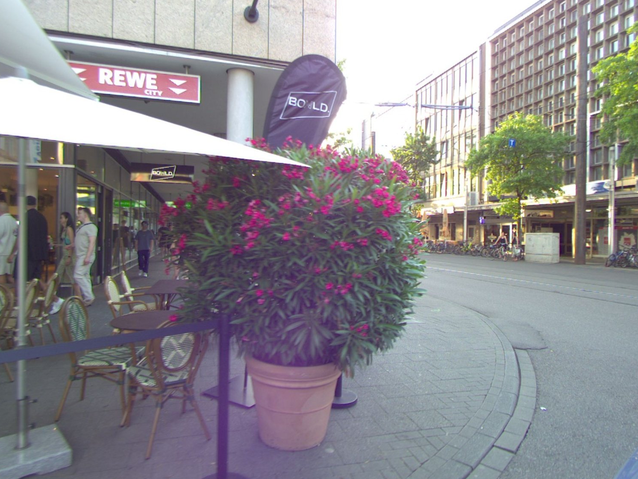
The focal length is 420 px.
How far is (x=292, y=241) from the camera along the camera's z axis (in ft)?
7.66

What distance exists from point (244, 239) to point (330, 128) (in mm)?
2126

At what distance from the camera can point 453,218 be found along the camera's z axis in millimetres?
40753

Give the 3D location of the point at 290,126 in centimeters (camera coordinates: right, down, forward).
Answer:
(-27, -102, 399)

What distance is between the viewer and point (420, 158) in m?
40.8

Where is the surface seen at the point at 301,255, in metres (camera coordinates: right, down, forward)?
(-0.10, 0.08, 2.33)

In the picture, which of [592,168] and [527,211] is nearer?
[592,168]

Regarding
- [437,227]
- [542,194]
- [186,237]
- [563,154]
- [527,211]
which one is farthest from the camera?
[437,227]

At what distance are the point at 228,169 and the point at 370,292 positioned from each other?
8311 millimetres

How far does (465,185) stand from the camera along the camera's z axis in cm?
3893

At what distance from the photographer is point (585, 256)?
22036 millimetres

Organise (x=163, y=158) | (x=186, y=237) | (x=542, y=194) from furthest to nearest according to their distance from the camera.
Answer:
(x=542, y=194) > (x=163, y=158) > (x=186, y=237)

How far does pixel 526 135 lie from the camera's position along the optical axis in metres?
24.2

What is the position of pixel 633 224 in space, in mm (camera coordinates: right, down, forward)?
(18245, -849, 24661)

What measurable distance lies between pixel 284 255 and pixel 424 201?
148 feet

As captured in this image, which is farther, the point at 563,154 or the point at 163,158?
the point at 563,154

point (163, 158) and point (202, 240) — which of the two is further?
point (163, 158)

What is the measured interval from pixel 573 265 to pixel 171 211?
22.5m

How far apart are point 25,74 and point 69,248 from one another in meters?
6.10

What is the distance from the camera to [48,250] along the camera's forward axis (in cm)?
696

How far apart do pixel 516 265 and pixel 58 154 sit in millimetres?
20302

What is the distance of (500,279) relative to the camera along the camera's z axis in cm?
1510

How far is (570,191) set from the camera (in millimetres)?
26398
